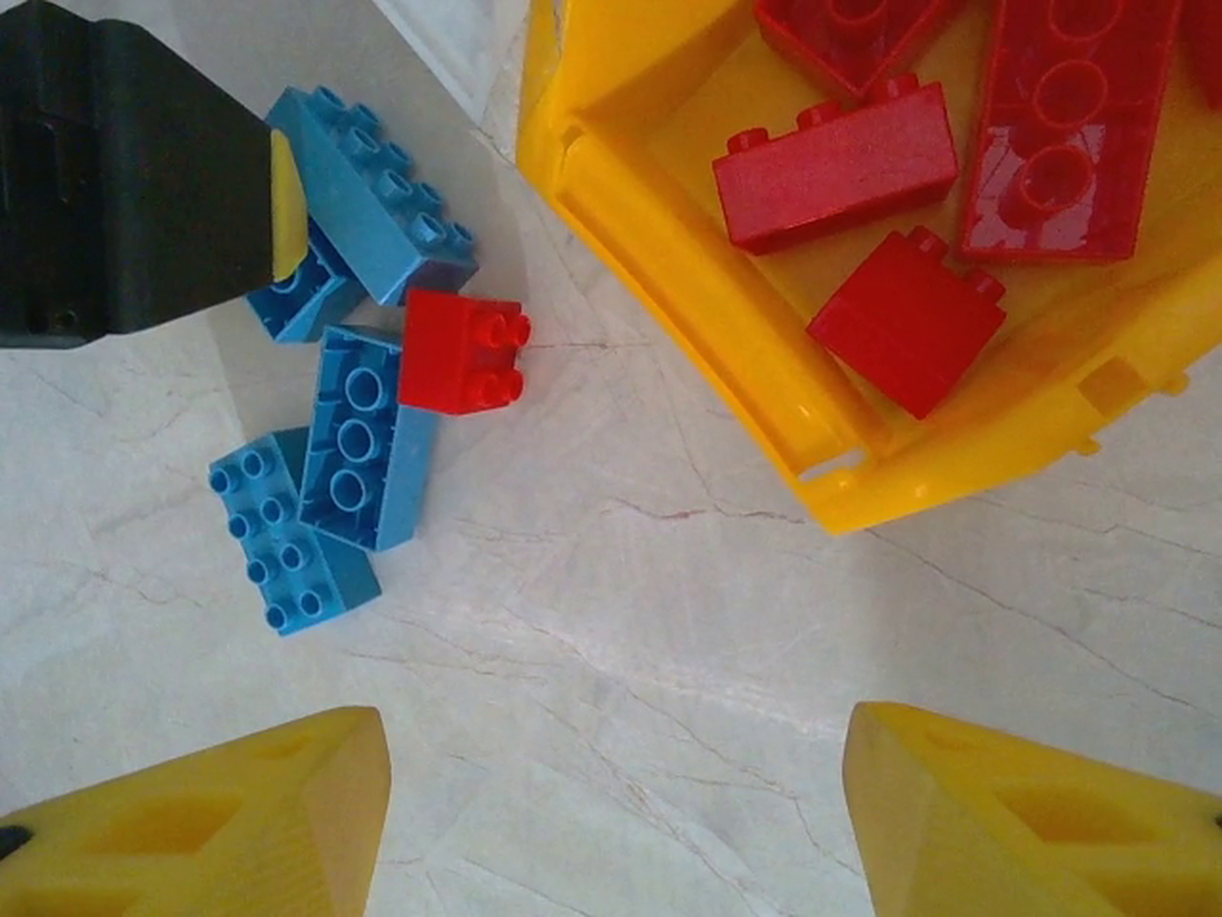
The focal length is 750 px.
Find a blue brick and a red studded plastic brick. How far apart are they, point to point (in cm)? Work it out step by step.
Blue brick: at (312, 577), depth ≈ 24.3 cm
Red studded plastic brick: at (909, 323), depth ≈ 16.0 cm
Gap across the image ≈ 17.4 cm
Depth gap = 24.3 - 16.0 = 8.3 cm
Straight-line distance = √(gap across the image² + depth gap²) = √(17.4² + 8.3²) = 19.3 cm
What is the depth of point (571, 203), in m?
0.176
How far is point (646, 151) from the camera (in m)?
0.188
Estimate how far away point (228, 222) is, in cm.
16.6
